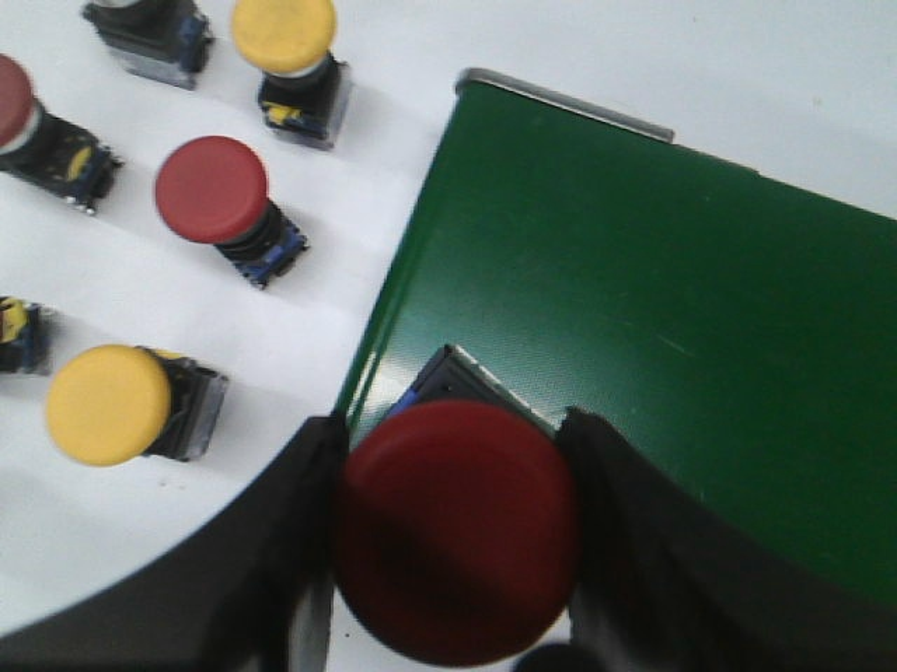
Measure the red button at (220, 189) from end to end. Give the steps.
Real span ≈ 3.7 cm
Opposite edges: (156, 189), (266, 189)
Apparent span = 266 - 156 = 110 px
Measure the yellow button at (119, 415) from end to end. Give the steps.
Real span ≈ 3.8 cm
Opposite edges: (67, 363), (149, 445)
Apparent span = √((149 - 67)² + (445 - 363)²) = 116 px
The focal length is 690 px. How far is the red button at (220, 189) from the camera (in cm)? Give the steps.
Depth = focal length × real span / apparent span = 690 × 3.7 / 110 = 23.2 cm
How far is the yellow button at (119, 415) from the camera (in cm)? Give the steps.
Depth = focal length × real span / apparent span = 690 × 3.8 / 116 = 22.6 cm
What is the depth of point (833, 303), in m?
0.24
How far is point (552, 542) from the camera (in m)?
0.10
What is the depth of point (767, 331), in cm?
23.4
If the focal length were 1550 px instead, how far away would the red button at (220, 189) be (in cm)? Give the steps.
Depth = focal length × real span / apparent span = 1550 × 3.7 / 110 = 52.1 cm
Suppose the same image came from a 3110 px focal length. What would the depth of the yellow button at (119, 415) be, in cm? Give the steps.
Depth = focal length × real span / apparent span = 3110 × 3.8 / 116 = 101.9 cm
